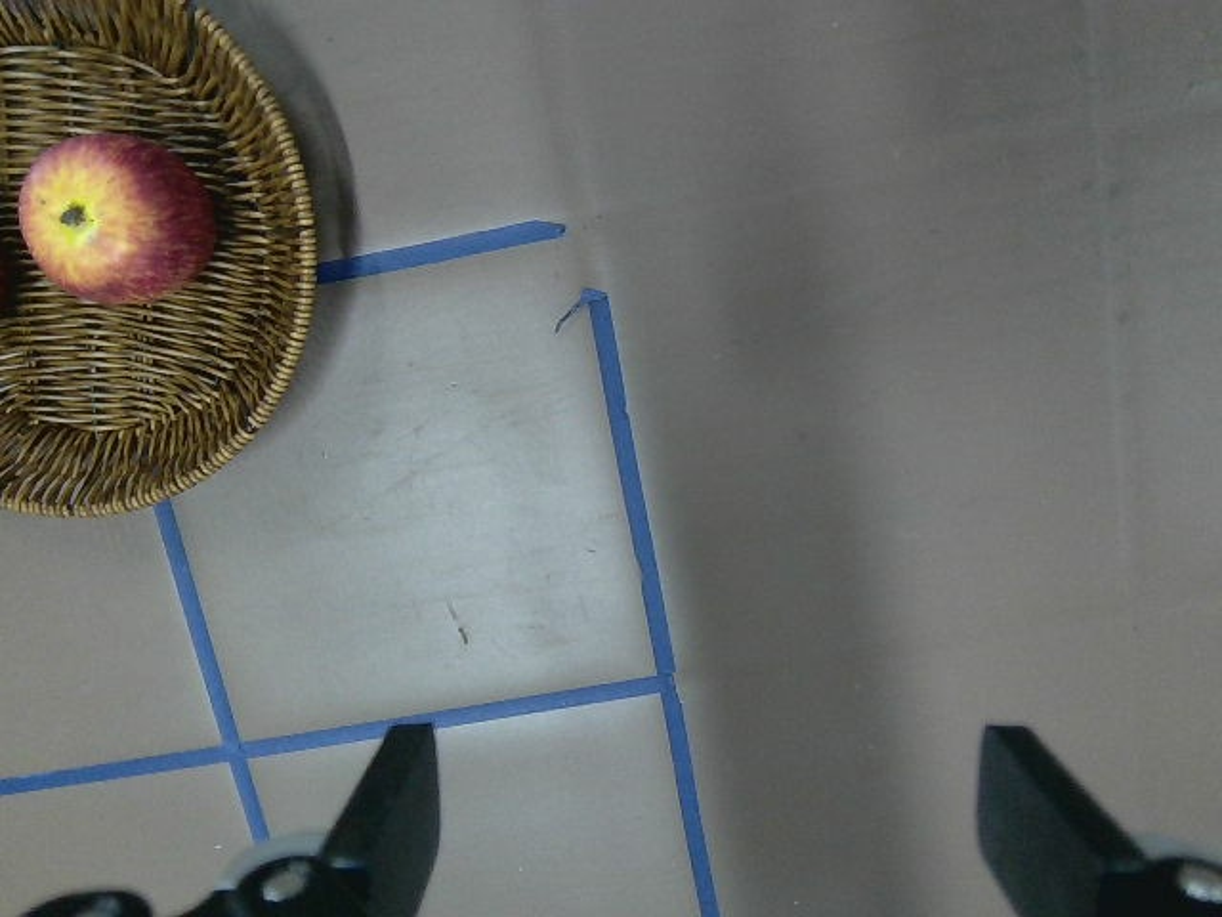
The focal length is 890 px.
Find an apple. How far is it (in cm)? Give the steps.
Pixel: (109, 214)
Opposite edges: (108, 134), (126, 301)
Size in the image = √((126 − 108)² + (301 − 134)²) = 168 px
Real size ≈ 6.6 cm
Distance from the camera = focal length × real size / size in the image = 890 × 6.6 / 168 = 35.0 cm
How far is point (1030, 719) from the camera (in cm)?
46.0
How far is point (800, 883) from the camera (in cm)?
48.3
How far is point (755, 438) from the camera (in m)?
0.433
